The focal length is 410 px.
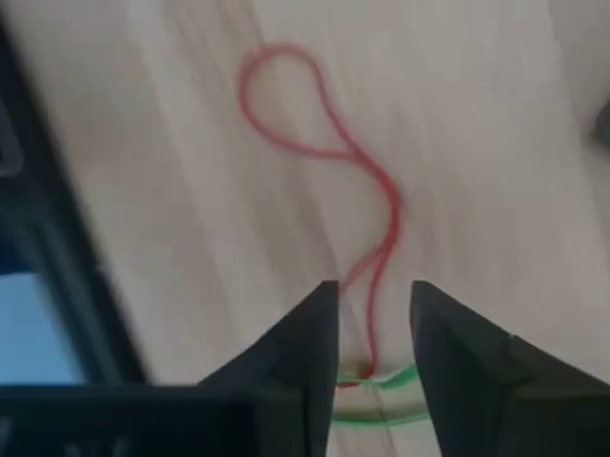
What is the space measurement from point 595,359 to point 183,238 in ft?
0.529

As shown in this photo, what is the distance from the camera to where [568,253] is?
13.8 cm

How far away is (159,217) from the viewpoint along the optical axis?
0.163m

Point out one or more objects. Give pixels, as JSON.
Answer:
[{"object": "red band", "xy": [337, 140]}]

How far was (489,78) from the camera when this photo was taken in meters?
0.132

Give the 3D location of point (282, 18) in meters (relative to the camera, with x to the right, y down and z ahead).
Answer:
(-0.007, -0.072, 0.140)

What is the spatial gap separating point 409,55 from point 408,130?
0.025 m

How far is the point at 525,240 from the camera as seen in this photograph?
0.140m

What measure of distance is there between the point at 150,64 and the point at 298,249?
8.6cm

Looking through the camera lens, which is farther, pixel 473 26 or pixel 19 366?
pixel 19 366

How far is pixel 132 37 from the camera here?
0.496 feet

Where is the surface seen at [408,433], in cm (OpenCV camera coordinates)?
(4.2, 8.2, 16.3)

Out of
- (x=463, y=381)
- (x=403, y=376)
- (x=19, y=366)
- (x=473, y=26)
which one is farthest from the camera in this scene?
(x=19, y=366)

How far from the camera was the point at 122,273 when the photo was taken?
0.563 ft

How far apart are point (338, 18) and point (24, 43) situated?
11.7 cm

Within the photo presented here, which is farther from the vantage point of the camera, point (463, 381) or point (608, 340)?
point (608, 340)

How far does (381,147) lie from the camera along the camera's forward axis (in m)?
0.143

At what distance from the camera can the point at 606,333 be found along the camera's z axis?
0.142 metres
